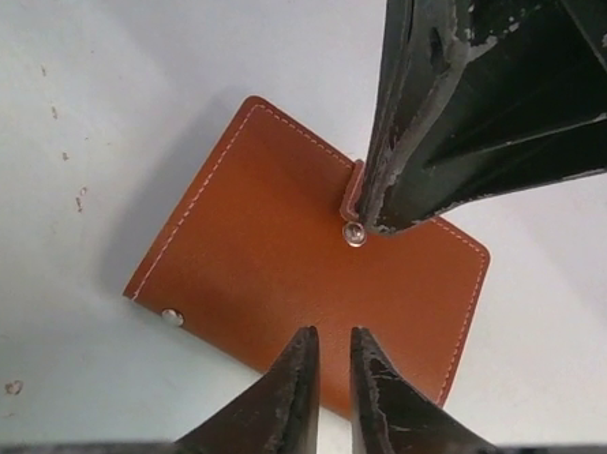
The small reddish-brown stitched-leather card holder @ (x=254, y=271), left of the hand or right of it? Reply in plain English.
Left.
